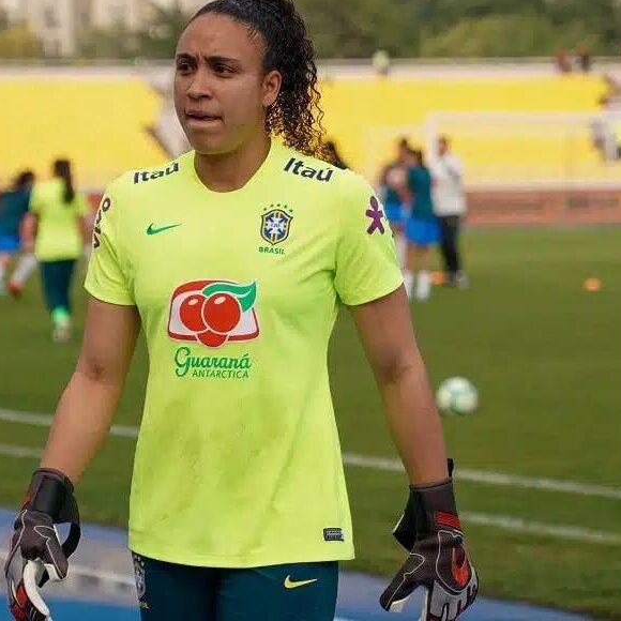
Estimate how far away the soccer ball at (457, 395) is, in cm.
1461.7
